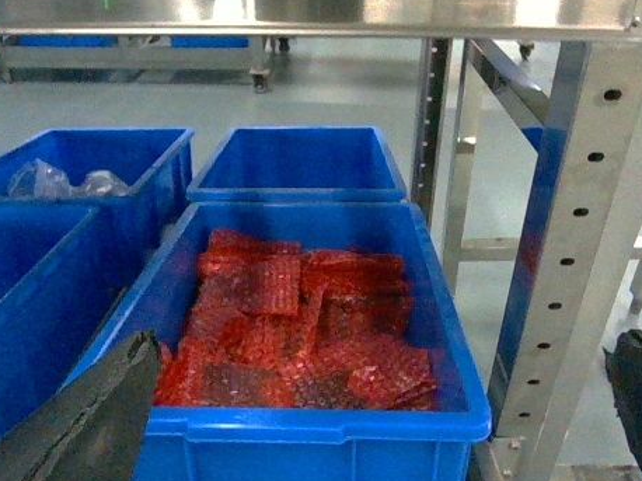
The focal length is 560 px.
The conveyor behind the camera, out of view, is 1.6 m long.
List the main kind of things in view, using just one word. Bins
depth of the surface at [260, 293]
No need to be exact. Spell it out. seventy-five centimetres
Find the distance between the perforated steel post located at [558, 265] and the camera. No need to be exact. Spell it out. forty-eight centimetres
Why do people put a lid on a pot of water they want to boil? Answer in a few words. To keep the heat in
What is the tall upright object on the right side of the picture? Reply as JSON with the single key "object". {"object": "metal post with holes"}
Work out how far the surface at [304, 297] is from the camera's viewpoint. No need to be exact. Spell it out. seventy-eight centimetres
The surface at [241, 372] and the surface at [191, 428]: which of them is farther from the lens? the surface at [241, 372]
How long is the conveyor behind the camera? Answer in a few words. 1.6 m
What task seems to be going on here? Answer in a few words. Handling red mesh-like items in a bin
